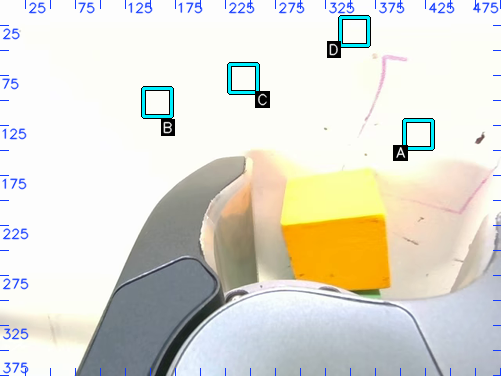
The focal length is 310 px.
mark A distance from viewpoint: 0.136 meters
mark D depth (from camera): 0.122 meters
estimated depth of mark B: 0.153 meters
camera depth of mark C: 0.139 meters
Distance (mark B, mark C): 0.046 meters
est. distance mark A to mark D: 0.053 meters
